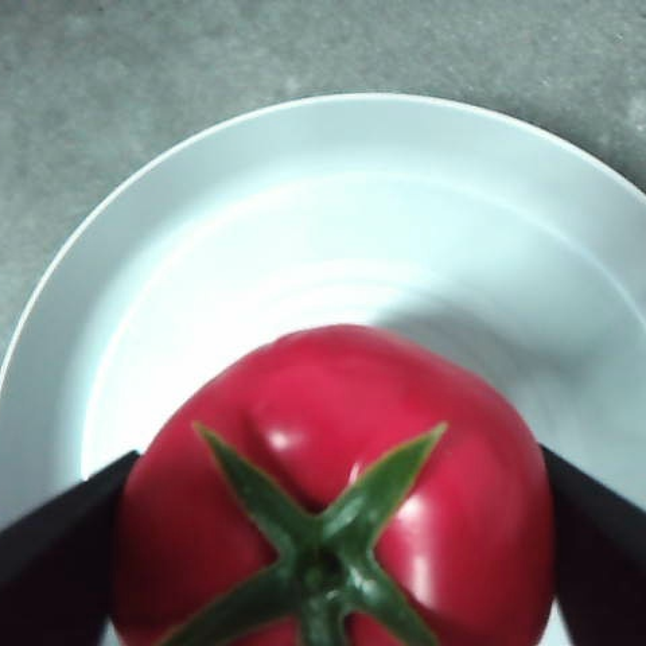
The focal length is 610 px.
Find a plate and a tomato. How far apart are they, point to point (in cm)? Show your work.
Plate: at (435, 221), depth ≈ 15.1 cm
Tomato: at (315, 416), depth ≈ 8.8 cm
Offset across the image ≈ 4.8 cm
Depth offset = 15.1 − 8.8 = 6.3 cm
Total distance = √(offset across the image² + depth offset²) = √(4.8² + 6.3²) = 7.9 cm
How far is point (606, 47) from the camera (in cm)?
14.8
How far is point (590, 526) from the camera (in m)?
0.091
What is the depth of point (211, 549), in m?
0.081
